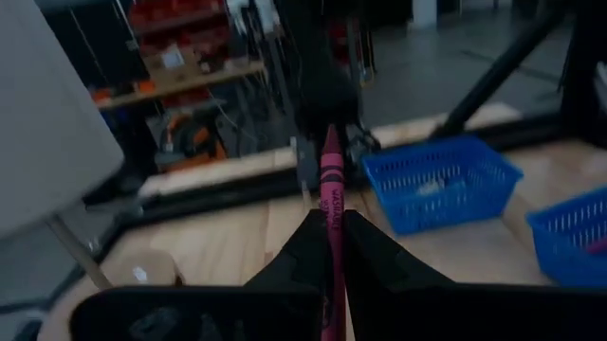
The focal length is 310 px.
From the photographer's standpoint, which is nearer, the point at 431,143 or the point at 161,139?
the point at 431,143

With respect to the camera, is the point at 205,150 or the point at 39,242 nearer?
the point at 205,150

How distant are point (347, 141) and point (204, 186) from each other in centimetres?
26.5

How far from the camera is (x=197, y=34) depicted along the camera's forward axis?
3.410 meters

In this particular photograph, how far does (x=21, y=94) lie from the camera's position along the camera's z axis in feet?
0.683

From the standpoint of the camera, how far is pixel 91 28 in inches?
131.20

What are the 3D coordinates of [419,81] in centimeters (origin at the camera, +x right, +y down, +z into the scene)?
(123.8, -99.4, 332.2)

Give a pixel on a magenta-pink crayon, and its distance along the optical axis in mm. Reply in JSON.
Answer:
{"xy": [330, 185], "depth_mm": 105}

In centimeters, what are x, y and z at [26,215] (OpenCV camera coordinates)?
(-19.5, 2.9, 21.2)

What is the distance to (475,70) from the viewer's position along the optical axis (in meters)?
3.238

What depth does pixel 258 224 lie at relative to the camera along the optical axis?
1.452ft

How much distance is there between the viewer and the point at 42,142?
218 millimetres

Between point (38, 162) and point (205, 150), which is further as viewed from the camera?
point (205, 150)

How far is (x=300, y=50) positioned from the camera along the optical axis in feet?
1.335

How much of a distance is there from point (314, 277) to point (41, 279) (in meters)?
2.425

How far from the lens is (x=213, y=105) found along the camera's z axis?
321.9cm

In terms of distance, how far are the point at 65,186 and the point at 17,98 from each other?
67 millimetres

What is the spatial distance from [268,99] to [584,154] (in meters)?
3.160
